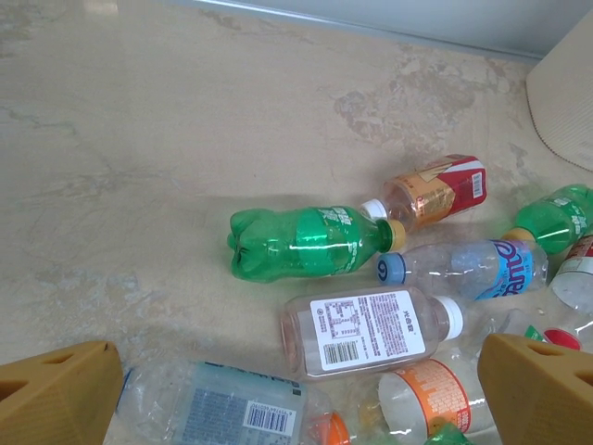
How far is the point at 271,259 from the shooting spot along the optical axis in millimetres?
282

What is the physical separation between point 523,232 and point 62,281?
0.44m

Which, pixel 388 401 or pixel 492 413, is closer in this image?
pixel 492 413

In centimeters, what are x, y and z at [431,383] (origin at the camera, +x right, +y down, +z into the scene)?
(10.4, 12.2, 26.9)

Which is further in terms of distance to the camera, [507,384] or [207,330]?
[207,330]

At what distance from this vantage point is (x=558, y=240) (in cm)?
39.4

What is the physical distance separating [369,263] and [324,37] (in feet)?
1.08

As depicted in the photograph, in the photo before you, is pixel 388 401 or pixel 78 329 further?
pixel 388 401

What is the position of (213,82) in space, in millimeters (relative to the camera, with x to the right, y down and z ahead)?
(-89, -154, 404)

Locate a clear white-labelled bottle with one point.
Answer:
(366, 331)

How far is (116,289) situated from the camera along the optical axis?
28.4 cm

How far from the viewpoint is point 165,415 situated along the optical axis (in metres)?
0.22

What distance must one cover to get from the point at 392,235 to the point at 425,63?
1.141 ft

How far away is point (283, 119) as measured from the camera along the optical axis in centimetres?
41.2

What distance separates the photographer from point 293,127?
0.41 m

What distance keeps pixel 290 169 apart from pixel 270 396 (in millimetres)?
226

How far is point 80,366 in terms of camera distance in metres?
0.08

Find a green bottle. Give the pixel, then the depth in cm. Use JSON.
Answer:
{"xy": [310, 243], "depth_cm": 29.0}

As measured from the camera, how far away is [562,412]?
6.5 cm
